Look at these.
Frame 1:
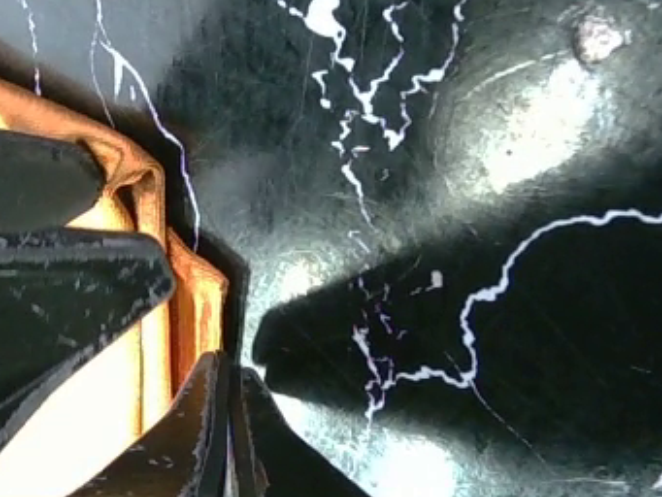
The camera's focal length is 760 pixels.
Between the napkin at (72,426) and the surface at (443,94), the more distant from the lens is the napkin at (72,426).
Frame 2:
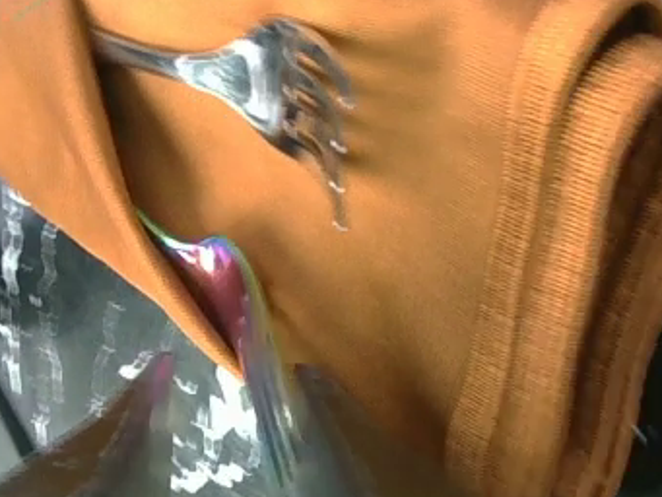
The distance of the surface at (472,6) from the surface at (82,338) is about 22.4cm.
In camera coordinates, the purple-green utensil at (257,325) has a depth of 16.7cm.
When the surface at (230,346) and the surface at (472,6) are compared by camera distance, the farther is the surface at (230,346).
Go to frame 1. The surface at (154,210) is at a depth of 14.4cm.
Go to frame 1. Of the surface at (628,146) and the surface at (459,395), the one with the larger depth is the surface at (459,395).
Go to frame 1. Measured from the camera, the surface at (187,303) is 14.8cm away.
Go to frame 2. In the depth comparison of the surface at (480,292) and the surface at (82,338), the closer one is the surface at (480,292).
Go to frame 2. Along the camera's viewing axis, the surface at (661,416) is 11.5cm out.
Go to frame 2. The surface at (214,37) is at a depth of 16.2cm.
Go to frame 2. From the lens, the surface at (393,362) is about 13.5cm away.
